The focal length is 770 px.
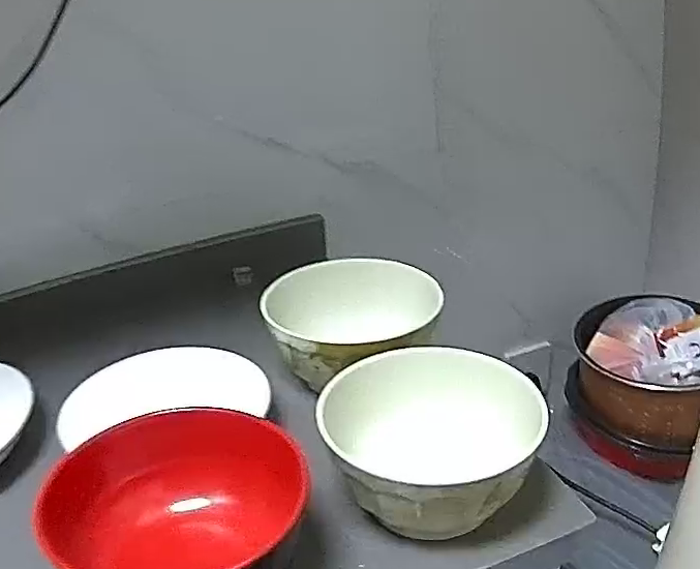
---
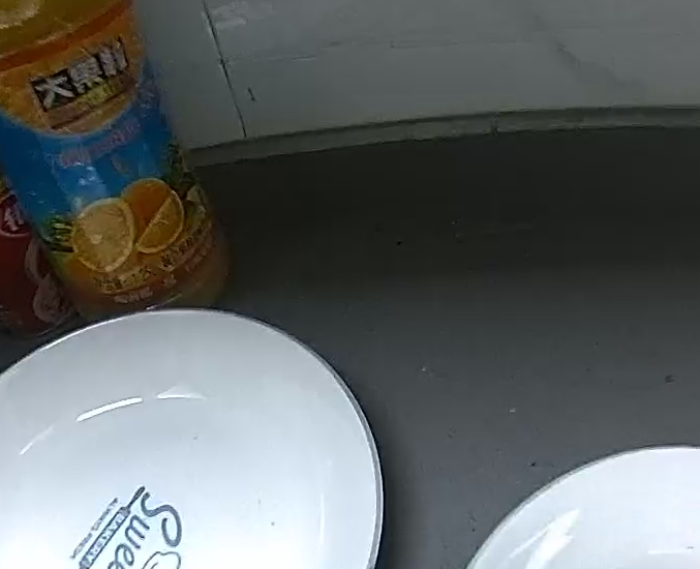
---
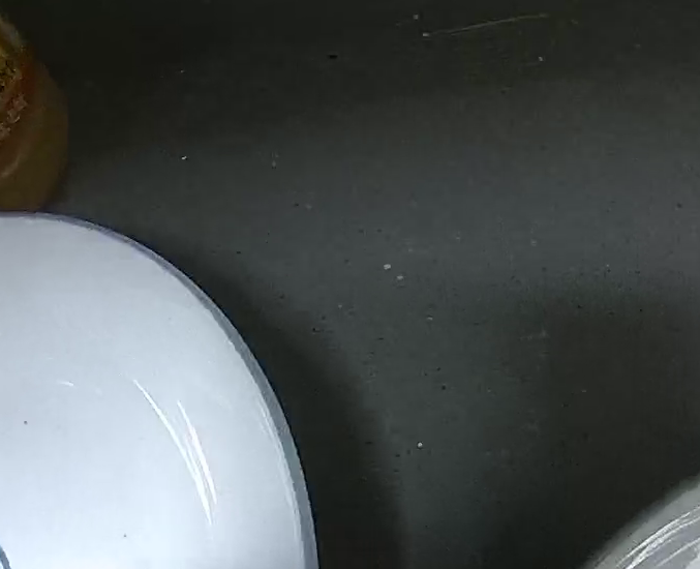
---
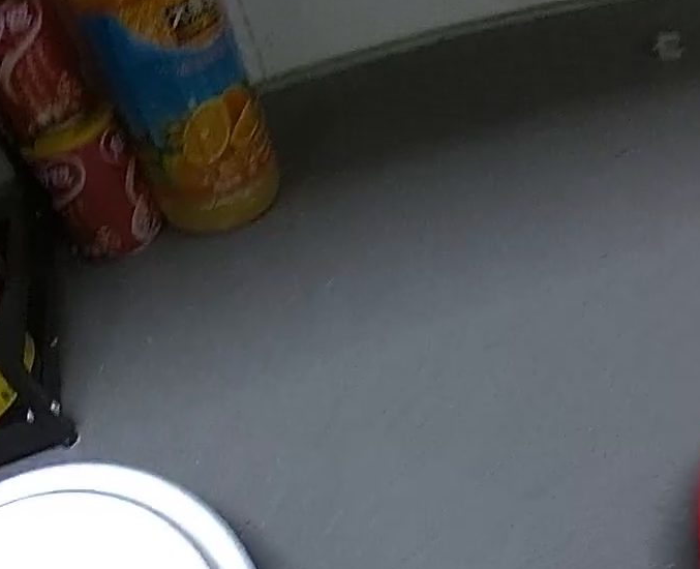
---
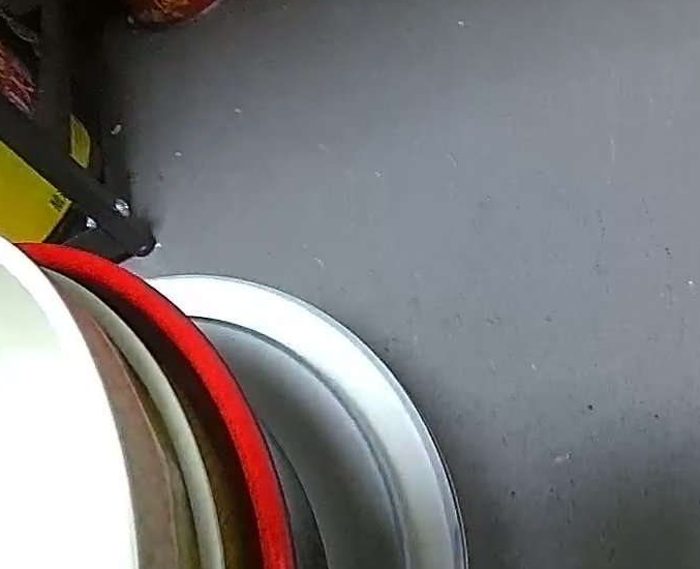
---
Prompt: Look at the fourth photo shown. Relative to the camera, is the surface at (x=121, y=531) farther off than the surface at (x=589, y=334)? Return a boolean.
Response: false

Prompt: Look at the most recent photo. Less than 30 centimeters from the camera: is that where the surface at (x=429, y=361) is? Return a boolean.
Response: true

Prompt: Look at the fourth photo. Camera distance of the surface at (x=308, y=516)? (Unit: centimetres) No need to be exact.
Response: The depth is 30 centimeters.

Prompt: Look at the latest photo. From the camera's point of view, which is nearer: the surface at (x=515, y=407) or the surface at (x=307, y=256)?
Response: That's the surface at (x=515, y=407).

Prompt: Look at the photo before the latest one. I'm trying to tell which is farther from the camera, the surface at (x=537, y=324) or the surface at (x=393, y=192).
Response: Looks like the surface at (x=393, y=192).

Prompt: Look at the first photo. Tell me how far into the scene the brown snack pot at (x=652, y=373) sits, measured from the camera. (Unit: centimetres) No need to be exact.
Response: About 83 centimeters from the camera.

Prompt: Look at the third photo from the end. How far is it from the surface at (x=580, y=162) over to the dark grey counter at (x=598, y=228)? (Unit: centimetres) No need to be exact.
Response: Best guess: 2 centimeters.

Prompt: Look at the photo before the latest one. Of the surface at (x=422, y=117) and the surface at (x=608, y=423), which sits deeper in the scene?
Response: Probably the surface at (x=422, y=117).

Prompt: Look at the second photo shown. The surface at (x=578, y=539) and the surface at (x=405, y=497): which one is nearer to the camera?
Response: That would be the surface at (x=578, y=539).

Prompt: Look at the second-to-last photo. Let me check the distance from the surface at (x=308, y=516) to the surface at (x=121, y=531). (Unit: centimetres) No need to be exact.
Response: approx 8 centimeters

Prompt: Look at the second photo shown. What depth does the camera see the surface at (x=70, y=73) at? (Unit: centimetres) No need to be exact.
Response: Roughly 25 centimeters from the viewpoint.

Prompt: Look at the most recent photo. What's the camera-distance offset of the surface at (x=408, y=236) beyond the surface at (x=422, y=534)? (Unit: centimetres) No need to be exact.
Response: Roughly 8 centimeters.

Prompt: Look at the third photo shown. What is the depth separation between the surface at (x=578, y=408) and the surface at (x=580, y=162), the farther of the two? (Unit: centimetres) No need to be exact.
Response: About 3 centimeters further away.

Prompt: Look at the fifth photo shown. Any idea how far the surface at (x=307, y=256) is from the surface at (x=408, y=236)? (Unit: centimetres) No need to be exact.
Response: Roughly 4 centimeters.

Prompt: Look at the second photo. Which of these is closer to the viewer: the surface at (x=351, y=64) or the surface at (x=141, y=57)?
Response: The surface at (x=141, y=57) sits closer.

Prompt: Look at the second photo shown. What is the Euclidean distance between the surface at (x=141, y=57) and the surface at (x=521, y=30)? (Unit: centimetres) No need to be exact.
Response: Roughly 17 centimeters in a straight line.

